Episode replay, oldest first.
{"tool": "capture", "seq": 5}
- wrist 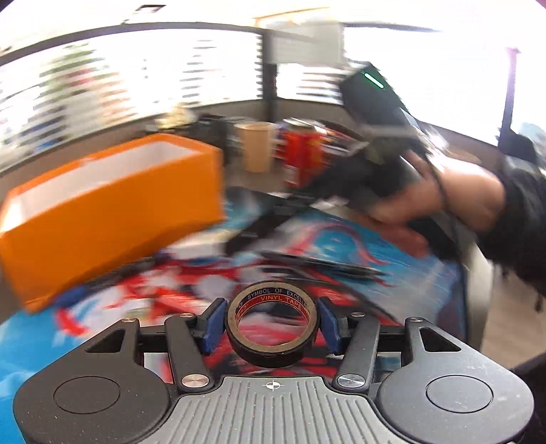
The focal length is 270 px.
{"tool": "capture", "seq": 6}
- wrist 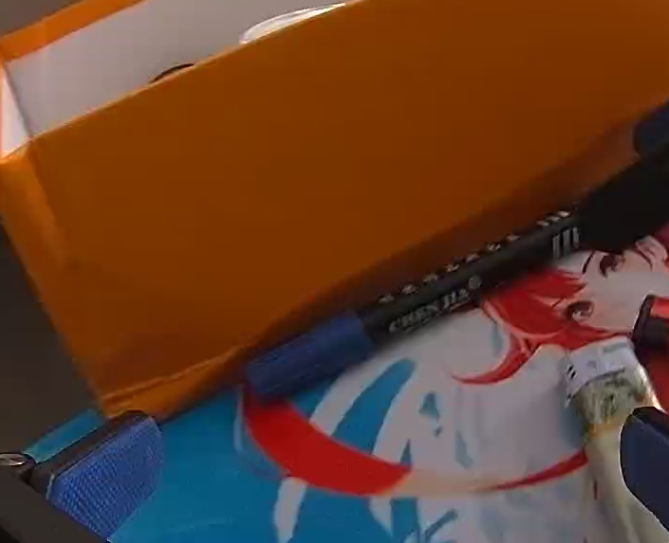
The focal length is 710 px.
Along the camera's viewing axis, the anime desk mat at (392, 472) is 7.6 inches out.
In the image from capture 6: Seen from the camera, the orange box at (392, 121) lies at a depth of 8.3 inches.
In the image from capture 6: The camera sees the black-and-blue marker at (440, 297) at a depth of 9.2 inches.
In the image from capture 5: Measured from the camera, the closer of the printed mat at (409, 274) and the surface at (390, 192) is the surface at (390, 192).
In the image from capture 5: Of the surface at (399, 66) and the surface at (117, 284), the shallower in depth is the surface at (117, 284).
